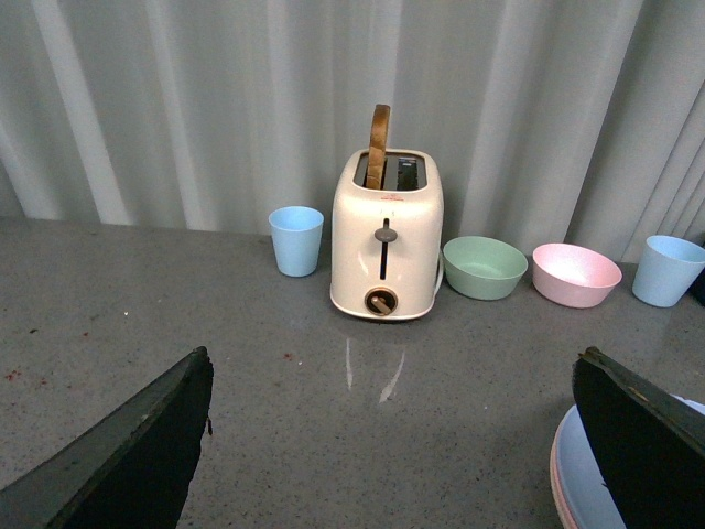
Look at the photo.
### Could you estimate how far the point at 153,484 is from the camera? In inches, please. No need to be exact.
Close to 3 inches.

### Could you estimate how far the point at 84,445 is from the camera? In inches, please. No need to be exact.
Close to 3 inches.

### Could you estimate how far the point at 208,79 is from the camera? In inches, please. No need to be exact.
Close to 25 inches.

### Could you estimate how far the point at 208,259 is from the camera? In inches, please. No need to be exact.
Close to 27 inches.

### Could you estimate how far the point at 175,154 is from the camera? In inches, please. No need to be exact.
Close to 27 inches.

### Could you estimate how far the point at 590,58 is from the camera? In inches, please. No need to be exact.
Close to 22 inches.

